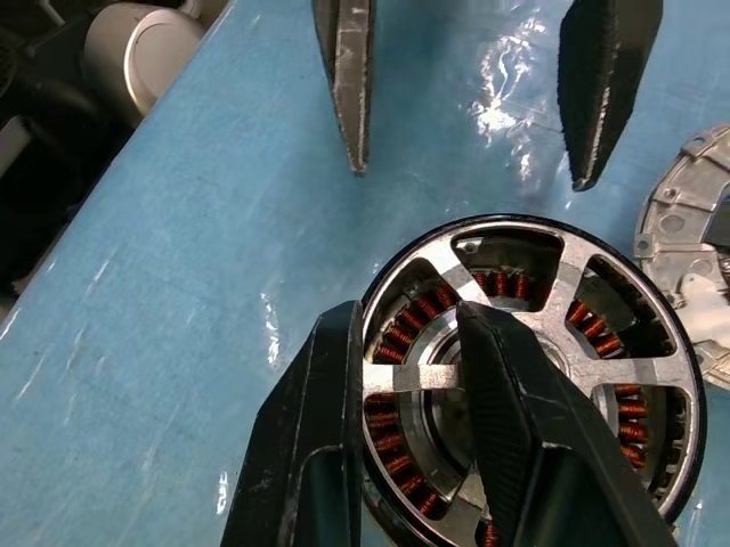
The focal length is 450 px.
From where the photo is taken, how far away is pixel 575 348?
100 mm

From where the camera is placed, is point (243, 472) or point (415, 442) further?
point (415, 442)

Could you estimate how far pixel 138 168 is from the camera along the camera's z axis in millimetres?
186

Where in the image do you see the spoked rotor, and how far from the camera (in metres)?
[593, 364], 0.099 metres

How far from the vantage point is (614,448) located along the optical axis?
6.0 cm

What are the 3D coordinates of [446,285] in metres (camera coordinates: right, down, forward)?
(0.022, 0.004, 0.113)

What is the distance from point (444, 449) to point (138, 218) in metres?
0.144

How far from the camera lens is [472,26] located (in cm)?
21.2

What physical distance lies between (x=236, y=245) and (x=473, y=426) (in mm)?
118

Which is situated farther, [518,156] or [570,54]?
[518,156]

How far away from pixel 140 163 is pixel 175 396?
3.84 inches

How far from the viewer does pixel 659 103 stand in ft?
0.646

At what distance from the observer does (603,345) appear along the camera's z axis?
11.6 centimetres

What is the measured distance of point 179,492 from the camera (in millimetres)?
144

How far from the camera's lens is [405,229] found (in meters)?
0.177

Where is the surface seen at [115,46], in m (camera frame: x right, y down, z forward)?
(-0.134, -0.124, 0.246)

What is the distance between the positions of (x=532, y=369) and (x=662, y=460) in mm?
60

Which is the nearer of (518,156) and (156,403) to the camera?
(156,403)
